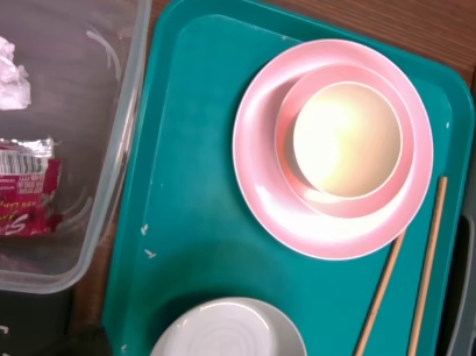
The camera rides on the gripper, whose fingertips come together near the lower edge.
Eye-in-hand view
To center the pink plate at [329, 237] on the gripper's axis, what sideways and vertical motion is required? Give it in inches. 1.3 in right and 3.8 in down
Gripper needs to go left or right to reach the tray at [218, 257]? left
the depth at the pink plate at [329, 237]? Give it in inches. 13.2 in
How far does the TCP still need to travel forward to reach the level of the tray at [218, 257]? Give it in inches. 7.7 in
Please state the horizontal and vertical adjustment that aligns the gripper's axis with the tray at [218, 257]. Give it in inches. 2.5 in left and 4.0 in down
